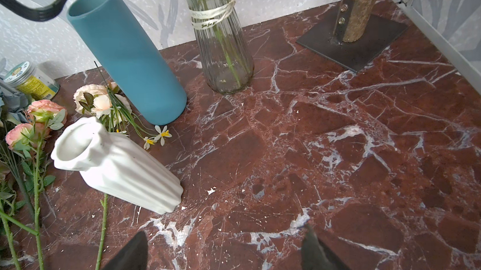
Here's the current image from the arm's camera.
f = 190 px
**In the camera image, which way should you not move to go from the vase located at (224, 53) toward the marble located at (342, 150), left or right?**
left

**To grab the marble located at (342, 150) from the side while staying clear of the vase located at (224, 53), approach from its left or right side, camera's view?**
right

